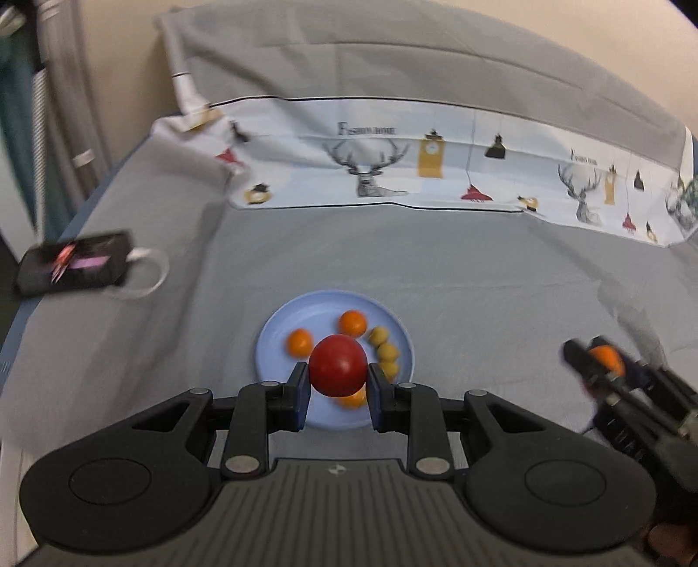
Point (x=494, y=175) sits 0.696 meters from the camera.
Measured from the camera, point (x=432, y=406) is 0.090 meters away.
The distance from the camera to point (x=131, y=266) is 0.294 meters.
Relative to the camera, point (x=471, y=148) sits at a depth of 0.657 meters.
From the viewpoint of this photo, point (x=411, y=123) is 0.624 meters away.
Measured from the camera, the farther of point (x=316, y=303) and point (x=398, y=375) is point (x=316, y=303).
